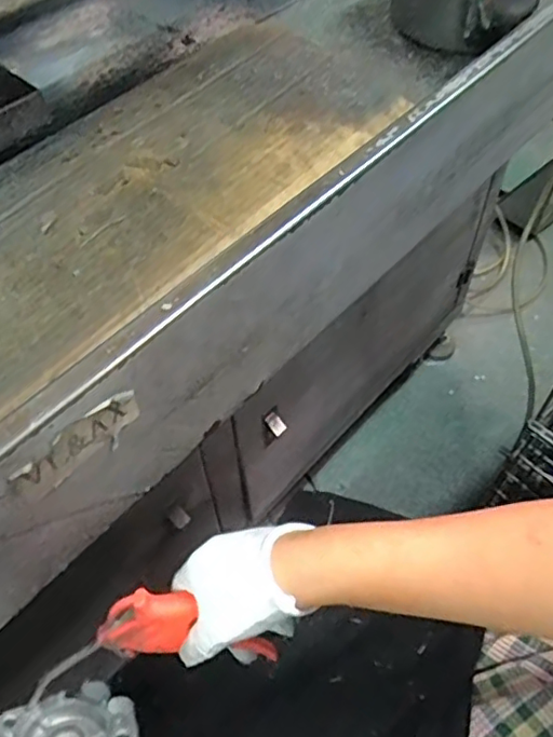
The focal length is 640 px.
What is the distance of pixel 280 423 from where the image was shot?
827 mm

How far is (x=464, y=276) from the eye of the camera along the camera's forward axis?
3.793 feet

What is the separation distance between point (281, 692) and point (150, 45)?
57.7 cm

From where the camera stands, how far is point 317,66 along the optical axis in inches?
19.84

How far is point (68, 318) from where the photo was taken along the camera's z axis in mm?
376

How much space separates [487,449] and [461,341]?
0.254 m

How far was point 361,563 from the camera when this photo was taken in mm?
385

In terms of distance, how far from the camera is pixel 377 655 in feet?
1.682

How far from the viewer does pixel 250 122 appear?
0.471m

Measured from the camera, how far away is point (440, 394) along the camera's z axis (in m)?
1.328

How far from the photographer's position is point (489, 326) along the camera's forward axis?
1.440m

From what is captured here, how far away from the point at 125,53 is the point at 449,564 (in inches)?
20.20

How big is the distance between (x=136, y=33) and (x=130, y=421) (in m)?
0.415

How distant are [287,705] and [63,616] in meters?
0.337

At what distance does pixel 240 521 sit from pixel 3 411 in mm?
620

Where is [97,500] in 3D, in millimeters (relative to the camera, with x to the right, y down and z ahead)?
(-113, 83, 410)

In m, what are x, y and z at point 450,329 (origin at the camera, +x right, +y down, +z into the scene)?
(0.389, -0.088, 1.426)

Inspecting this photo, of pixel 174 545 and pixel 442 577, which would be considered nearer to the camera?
pixel 442 577

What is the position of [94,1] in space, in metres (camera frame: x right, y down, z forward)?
(-0.189, -0.380, 0.642)

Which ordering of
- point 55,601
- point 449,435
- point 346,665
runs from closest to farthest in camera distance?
point 346,665 < point 55,601 < point 449,435

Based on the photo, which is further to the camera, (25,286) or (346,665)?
(346,665)

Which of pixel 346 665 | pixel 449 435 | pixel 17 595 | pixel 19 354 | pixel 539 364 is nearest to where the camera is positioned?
pixel 19 354

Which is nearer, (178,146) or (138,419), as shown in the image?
(138,419)
